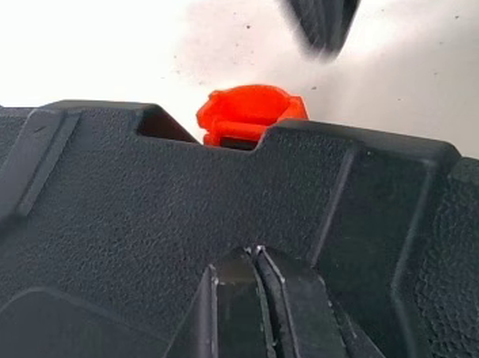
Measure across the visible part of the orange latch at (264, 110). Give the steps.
Real size ≈ 3.0 cm
Edges: (199, 124), (303, 103)
Size in the image = √((303 - 199)² + (124 - 103)²) = 106 px
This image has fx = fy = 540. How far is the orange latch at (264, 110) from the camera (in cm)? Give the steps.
Distance from the camera = focal length · real size / size in the image = 540 · 3.0 / 106 = 15.3 cm
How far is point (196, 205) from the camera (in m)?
0.121
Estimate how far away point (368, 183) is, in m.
0.111
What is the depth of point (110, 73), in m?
0.259
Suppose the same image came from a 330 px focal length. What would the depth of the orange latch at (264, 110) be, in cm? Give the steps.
Distance from the camera = focal length · real size / size in the image = 330 · 3.0 / 106 = 9.3 cm
